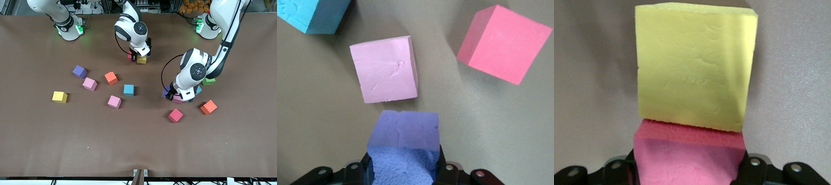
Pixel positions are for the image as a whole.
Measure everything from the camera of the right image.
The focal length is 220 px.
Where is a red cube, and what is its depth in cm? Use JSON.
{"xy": [688, 162], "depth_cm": 12.1}
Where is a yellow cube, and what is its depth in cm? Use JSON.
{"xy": [694, 68], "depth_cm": 11.2}
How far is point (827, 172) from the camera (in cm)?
18.1
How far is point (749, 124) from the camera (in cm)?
18.0
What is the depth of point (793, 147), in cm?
18.0
